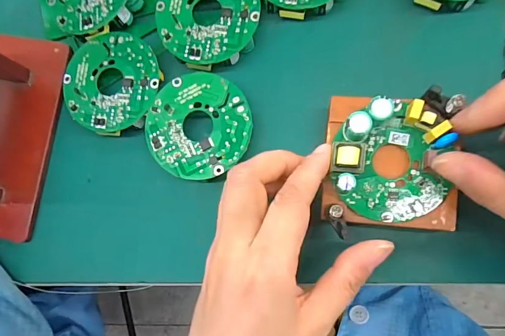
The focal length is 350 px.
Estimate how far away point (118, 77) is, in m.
0.223
